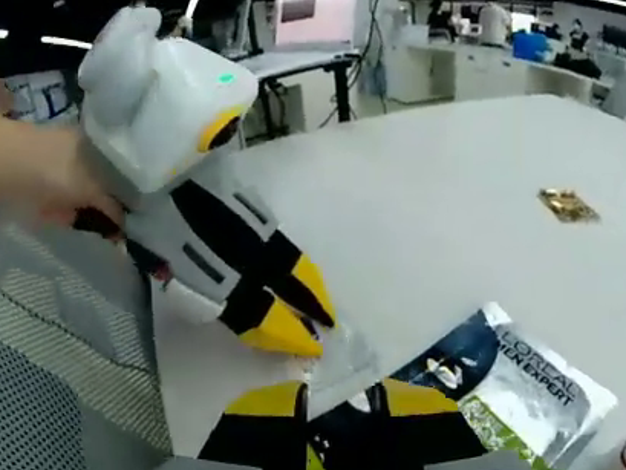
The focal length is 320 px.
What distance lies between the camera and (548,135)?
0.476 m

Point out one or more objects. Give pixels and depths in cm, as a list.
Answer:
- wrapper [345, 359]: 19.1 cm

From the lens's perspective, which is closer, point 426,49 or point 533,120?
point 533,120

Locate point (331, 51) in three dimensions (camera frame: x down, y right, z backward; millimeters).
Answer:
(-392, 32, -614)

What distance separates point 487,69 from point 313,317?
9.332 ft

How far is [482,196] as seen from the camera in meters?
0.322

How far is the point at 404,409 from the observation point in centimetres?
8.4

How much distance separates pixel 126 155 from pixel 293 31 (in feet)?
2.573

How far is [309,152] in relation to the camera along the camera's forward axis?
496 mm

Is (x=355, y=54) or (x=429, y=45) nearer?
(x=355, y=54)

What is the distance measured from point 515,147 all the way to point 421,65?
11.152 ft

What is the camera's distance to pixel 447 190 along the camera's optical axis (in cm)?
34.3

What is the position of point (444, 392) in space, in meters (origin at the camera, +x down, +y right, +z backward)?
(0.088, 0.072, -0.154)

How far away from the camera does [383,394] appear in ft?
0.315

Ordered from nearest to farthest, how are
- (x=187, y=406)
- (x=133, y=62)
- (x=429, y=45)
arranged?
(x=133, y=62), (x=187, y=406), (x=429, y=45)

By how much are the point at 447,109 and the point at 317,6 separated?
386 millimetres

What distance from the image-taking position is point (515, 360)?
0.158 metres

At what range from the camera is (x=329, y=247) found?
28.8 centimetres
